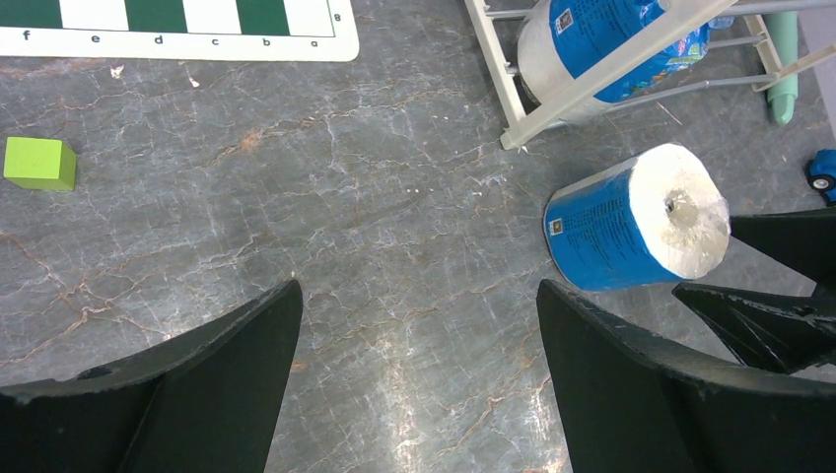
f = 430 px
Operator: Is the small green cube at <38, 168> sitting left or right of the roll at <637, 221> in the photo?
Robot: left
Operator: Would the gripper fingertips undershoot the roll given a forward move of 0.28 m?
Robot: no
